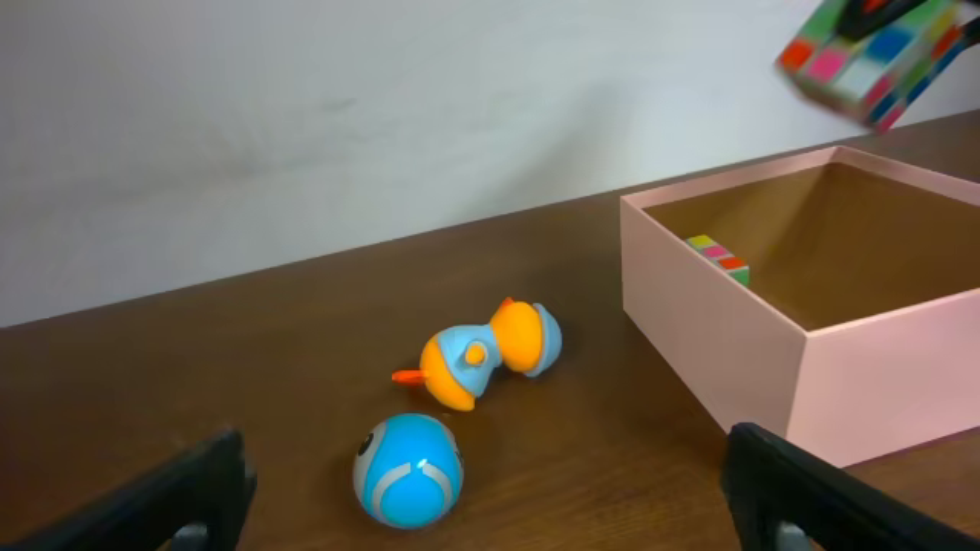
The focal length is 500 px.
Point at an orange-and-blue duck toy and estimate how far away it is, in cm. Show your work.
Position in the image: (515, 343)
Edge pixels: (426, 386), (553, 319)
Apparent size = sqrt((553 - 426)^2 + (386 - 319)^2) = 144 px
True size: about 10.0 cm
Depth = focal length * true size / apparent size = 500 * 10.0 / 144 = 34.7 cm
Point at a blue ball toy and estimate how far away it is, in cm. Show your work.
Position in the image: (409, 461)
Edge pixels: (354, 471), (461, 471)
Apparent size = 461 - 354 = 107 px
True size: about 5.6 cm
Depth = focal length * true size / apparent size = 500 * 5.6 / 107 = 26.2 cm
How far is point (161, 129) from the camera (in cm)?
52.1
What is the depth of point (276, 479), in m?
0.32
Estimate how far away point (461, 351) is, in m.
0.33
